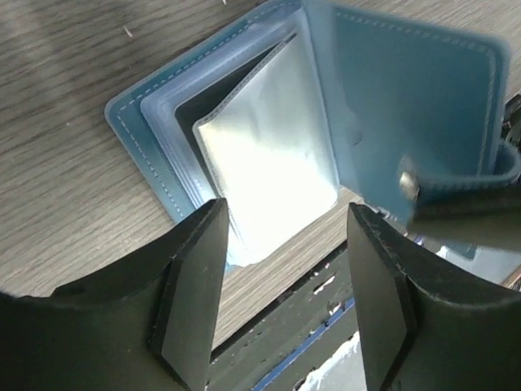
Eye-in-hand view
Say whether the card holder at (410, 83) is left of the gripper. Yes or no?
No
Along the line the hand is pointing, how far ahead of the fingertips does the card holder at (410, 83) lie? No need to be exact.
3 cm
